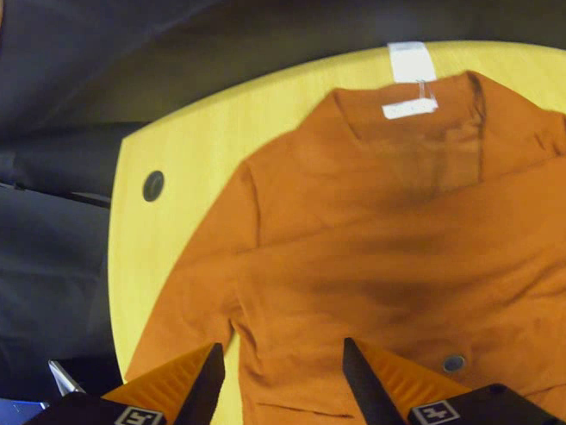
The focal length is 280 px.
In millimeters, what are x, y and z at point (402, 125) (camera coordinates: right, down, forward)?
(125, -105, 258)

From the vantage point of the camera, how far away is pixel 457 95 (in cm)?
22.7

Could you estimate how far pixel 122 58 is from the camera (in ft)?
0.735

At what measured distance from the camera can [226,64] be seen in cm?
31.0

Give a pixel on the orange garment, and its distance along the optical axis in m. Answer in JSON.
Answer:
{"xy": [408, 272], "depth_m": 0.218}

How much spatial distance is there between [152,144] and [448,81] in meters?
0.470

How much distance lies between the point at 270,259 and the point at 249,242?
3.4 centimetres

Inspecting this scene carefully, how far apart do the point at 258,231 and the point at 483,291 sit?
9.42 inches

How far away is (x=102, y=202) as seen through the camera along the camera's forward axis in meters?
0.668

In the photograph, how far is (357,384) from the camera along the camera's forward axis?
10.7 cm

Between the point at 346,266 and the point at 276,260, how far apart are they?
7.6cm

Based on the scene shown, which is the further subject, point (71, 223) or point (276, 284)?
point (71, 223)

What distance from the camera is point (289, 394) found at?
248mm

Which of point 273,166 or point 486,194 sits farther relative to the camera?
point 273,166

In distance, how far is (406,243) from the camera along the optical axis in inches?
8.93

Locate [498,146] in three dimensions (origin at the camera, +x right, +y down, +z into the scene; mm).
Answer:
(210, -78, 203)

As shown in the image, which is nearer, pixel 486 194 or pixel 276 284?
pixel 486 194

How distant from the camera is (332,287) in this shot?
0.821 ft
